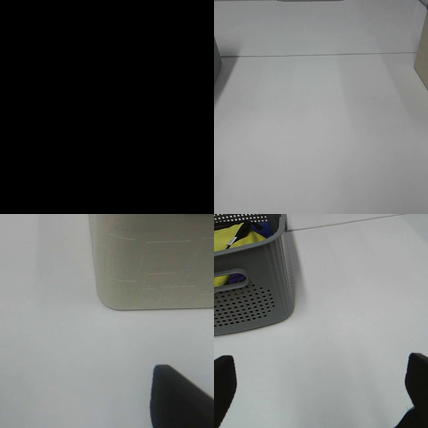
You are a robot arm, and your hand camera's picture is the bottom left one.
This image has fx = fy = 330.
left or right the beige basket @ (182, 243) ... right
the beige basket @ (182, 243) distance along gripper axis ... 247 millimeters
